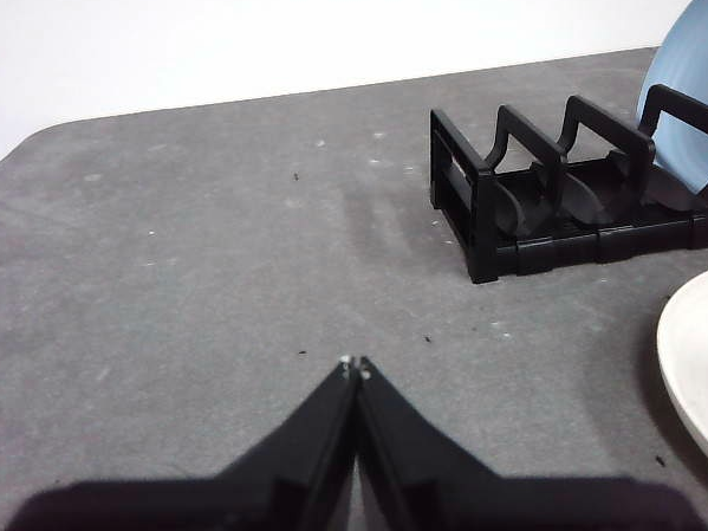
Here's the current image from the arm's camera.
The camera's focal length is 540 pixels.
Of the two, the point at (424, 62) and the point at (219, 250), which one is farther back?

I think the point at (424, 62).

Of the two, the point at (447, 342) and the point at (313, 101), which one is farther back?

I think the point at (313, 101).

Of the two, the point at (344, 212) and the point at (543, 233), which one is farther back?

I think the point at (344, 212).

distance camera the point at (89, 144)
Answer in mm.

About 644mm.

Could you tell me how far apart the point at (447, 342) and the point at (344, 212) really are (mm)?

Roughly 175mm.

